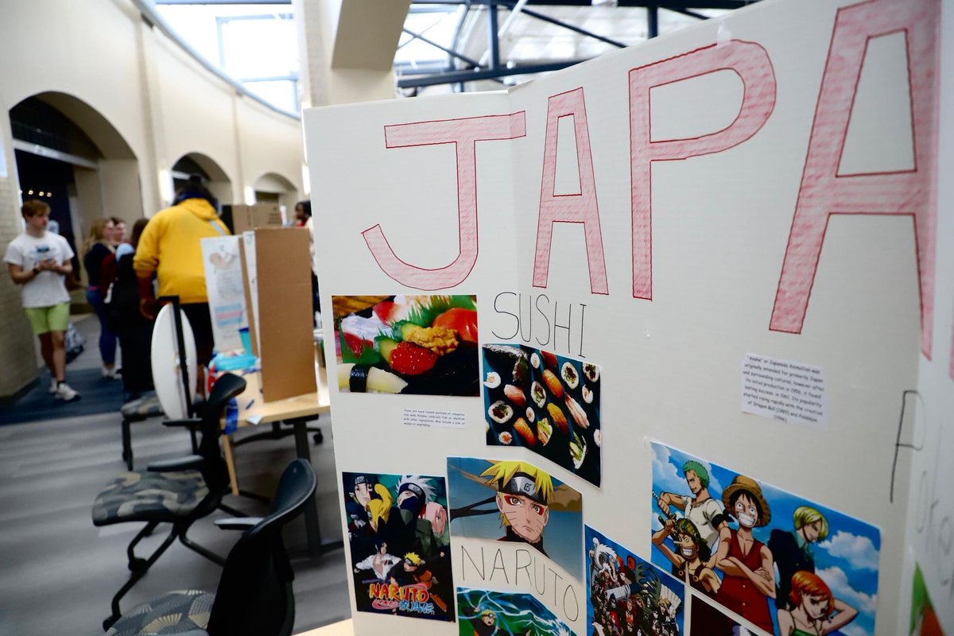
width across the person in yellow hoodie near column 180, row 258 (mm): 444
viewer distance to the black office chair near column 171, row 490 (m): 2.241
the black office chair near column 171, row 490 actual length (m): 0.909
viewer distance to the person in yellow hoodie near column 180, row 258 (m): 3.203
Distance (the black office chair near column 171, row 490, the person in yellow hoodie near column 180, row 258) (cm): 133.2
